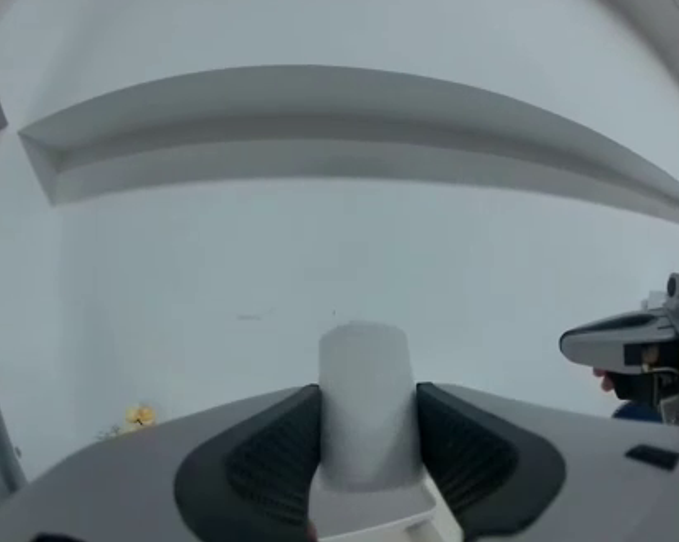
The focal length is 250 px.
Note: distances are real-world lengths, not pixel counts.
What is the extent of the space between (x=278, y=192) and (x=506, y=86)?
1.773 feet

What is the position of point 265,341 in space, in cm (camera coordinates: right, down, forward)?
(-15.1, 14.2, 49.0)

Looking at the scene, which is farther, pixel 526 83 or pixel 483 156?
pixel 483 156

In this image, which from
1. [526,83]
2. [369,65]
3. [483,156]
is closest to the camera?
[369,65]

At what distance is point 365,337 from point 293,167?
47.9 cm

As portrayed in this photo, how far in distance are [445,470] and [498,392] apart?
63.3 centimetres

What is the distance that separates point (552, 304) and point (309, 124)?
797 mm

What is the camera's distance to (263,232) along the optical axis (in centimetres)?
49.7

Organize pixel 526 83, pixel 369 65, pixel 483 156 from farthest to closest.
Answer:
pixel 483 156, pixel 526 83, pixel 369 65

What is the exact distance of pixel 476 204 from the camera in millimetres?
546

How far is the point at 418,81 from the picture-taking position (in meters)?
0.388

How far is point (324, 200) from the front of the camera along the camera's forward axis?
51.0cm

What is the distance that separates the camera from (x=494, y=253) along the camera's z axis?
0.546m

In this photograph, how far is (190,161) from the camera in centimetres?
48.3

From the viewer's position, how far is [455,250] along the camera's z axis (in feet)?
1.758

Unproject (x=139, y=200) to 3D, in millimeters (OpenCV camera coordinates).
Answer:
(-447, -153, 469)

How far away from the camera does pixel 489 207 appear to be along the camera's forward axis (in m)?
0.550

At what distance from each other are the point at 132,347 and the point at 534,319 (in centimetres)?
98.5

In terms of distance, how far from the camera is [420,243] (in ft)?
1.732

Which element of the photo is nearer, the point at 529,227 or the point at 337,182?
the point at 337,182

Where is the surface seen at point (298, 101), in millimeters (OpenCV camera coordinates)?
(-90, -347, 452)

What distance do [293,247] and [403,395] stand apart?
0.430 metres

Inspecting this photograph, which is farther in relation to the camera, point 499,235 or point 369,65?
point 499,235
